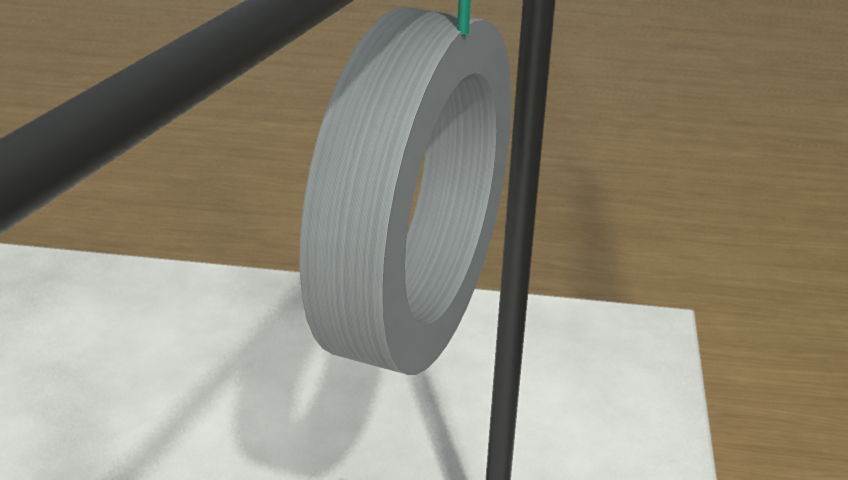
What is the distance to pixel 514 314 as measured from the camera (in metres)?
0.43

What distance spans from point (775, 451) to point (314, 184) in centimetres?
174.5

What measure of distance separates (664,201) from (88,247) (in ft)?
4.21

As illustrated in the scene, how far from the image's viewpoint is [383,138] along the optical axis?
11.40 inches

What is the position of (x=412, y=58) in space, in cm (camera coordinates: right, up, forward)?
(-0.3, 4.8, 29.9)

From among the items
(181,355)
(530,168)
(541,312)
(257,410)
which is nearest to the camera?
(530,168)

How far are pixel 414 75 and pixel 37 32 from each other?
338.0 centimetres

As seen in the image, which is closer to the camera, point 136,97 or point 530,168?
point 136,97

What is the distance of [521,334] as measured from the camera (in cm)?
43.7

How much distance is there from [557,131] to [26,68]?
1.49m

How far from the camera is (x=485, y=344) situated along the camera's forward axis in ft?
2.16

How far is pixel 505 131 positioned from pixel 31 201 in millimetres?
239

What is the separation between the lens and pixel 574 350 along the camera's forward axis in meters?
0.66

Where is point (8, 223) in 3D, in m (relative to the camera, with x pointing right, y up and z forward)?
(-0.054, 0.002, 0.149)

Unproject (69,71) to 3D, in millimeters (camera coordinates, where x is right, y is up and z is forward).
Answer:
(-989, 470, 3169)

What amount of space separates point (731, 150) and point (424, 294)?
263.2cm

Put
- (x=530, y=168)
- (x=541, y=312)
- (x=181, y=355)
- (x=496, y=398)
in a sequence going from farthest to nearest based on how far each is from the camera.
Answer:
(x=541, y=312)
(x=181, y=355)
(x=496, y=398)
(x=530, y=168)

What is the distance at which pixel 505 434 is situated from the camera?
46.0cm

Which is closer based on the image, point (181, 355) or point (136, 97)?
point (136, 97)

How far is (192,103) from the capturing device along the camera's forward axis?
0.601ft

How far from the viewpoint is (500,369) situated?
0.45 metres

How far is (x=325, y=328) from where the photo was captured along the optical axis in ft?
1.03
